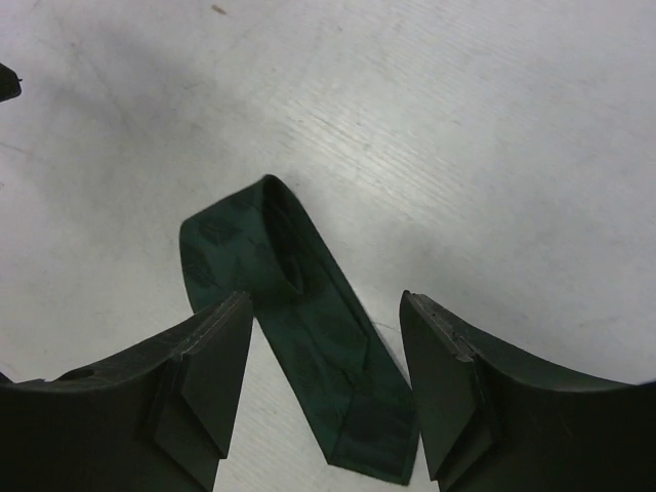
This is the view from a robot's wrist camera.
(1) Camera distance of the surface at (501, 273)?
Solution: About 255 millimetres
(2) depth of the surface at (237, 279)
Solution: About 234 millimetres
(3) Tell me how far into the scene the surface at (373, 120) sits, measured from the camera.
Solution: About 268 millimetres
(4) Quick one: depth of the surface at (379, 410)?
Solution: About 271 millimetres
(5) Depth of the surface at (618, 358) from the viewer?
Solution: About 243 millimetres
